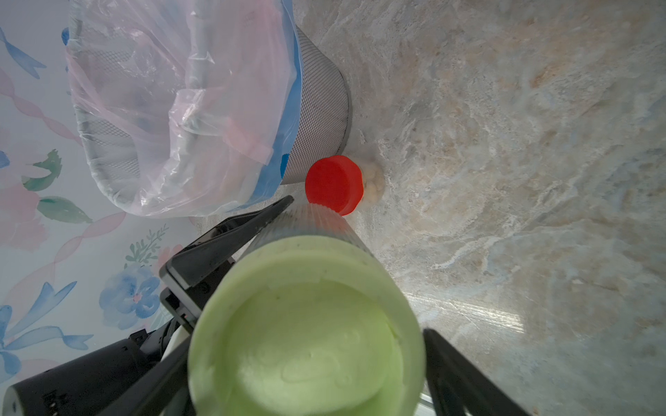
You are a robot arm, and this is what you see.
Moving straight along its axis, the tool tip reaches the level of the lid at <334, 179> after 20.0 centimeters.
Relative to the jaws, the side-to-side position of the lid at <334, 179> is 1.6 centimeters to the right.
